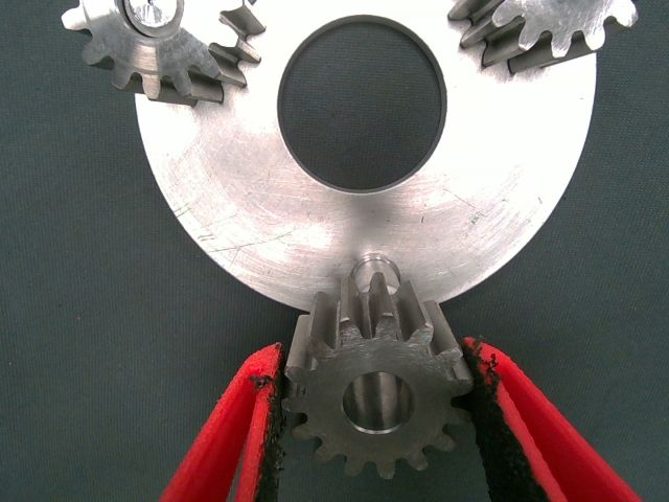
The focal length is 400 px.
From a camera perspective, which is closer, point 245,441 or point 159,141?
point 245,441

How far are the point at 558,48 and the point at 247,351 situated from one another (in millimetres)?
134

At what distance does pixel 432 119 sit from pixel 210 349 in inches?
4.48

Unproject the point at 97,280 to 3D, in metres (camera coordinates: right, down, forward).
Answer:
(-0.089, 0.013, 0.145)

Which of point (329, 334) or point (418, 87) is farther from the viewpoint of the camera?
point (418, 87)

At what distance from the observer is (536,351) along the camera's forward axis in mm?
150

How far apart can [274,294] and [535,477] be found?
9.6 centimetres

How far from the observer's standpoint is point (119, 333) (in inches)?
5.95

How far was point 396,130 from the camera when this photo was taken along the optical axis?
0.126 metres

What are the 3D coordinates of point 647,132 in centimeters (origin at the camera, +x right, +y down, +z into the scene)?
(9.8, -3.6, 12.7)

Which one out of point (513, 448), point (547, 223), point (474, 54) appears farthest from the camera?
point (547, 223)

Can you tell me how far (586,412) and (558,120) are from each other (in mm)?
115

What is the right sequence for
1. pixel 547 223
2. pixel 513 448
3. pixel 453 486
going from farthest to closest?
pixel 453 486 > pixel 547 223 > pixel 513 448

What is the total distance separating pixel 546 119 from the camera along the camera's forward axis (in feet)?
0.392

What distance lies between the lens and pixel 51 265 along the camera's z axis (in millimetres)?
144

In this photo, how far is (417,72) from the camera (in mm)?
121

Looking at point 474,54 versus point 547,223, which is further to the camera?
point 547,223

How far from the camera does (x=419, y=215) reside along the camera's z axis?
129 millimetres

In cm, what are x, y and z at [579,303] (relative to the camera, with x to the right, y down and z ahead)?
(8.6, 2.1, 14.4)

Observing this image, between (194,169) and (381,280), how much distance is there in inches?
2.80

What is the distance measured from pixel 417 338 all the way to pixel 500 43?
0.078 meters

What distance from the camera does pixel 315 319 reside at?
0.287ft

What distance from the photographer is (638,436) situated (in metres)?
0.160
